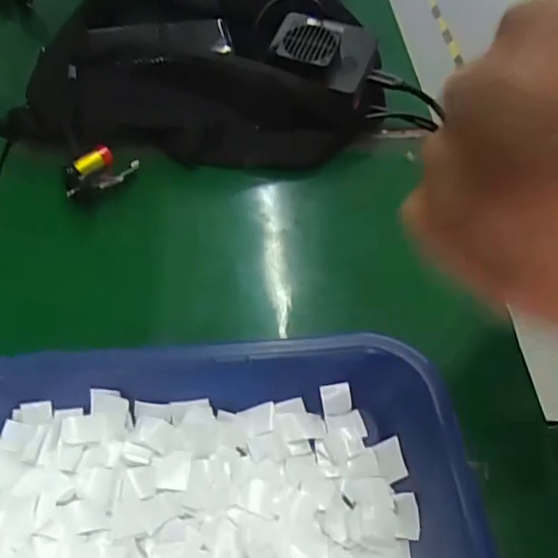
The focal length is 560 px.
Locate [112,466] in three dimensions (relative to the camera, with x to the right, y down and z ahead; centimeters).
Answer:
(-8.2, 9.2, 27.4)

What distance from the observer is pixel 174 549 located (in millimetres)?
247

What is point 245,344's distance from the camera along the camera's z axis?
0.292 metres

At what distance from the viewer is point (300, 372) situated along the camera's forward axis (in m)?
0.297

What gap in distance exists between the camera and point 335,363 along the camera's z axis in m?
0.296

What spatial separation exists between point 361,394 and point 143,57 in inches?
11.32

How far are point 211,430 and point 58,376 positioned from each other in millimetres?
84

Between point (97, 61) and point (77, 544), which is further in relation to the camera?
point (97, 61)

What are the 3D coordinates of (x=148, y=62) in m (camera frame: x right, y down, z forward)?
(-0.097, -0.160, 0.405)

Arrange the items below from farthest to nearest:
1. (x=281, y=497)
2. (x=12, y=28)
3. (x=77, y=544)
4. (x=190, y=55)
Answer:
(x=12, y=28)
(x=190, y=55)
(x=281, y=497)
(x=77, y=544)

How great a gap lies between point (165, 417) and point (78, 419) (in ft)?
0.146

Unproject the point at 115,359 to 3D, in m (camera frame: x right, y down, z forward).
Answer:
(-0.086, 0.042, 0.290)

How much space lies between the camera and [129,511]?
0.263 meters

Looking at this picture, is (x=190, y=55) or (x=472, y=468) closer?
(x=472, y=468)

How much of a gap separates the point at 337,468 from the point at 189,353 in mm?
94

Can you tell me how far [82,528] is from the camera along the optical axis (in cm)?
25.0

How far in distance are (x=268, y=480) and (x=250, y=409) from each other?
0.038 metres

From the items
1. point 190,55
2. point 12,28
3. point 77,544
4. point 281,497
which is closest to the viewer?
point 77,544

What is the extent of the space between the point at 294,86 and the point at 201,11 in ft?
0.592

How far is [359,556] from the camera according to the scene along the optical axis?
0.258 m

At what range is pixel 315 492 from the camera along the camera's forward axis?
275 mm

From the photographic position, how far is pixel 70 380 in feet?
0.944

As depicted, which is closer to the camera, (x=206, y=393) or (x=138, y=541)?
(x=138, y=541)
